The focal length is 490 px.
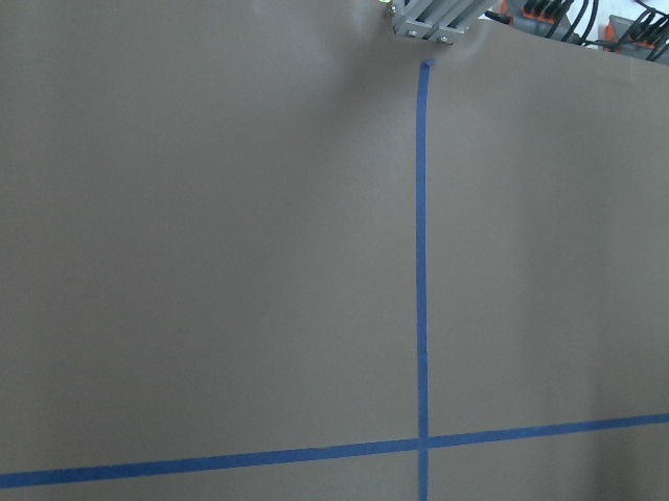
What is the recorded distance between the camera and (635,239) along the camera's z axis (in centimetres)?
52.9

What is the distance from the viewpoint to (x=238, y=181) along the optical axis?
15.59 inches

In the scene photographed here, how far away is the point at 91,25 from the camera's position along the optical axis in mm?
368

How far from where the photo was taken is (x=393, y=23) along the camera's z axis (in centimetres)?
44.2

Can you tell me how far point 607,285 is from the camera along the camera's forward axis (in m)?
0.512

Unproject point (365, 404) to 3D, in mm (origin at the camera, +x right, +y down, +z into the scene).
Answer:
(26, 130, 417)

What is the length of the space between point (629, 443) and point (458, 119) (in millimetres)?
382

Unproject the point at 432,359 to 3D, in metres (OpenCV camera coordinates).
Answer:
(0.088, 0.096, 0.441)

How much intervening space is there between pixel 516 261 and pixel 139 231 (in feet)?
1.133

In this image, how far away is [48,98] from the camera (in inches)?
13.99

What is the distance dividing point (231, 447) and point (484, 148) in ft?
1.158

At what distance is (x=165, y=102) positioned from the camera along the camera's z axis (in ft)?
1.252

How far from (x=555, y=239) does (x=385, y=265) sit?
0.629ft

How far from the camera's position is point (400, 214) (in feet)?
1.445

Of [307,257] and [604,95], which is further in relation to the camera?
[604,95]

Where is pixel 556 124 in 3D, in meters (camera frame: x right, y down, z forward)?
(0.230, -0.134, 0.505)

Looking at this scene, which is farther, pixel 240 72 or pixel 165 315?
pixel 240 72

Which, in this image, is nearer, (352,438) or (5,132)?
(5,132)

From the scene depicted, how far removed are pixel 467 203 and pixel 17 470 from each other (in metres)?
0.420

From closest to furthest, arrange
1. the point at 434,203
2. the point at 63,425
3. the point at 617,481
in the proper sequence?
the point at 63,425, the point at 434,203, the point at 617,481

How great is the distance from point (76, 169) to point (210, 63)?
0.440 ft

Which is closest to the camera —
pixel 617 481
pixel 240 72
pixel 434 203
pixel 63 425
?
pixel 63 425

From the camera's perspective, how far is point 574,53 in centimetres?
51.9
